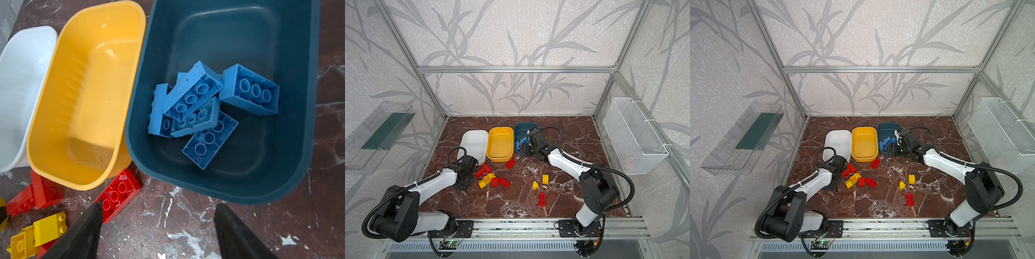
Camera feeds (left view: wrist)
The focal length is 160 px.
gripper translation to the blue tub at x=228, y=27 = Right: 4.2 inches / up: 3.8 inches / forward: 7.7 inches
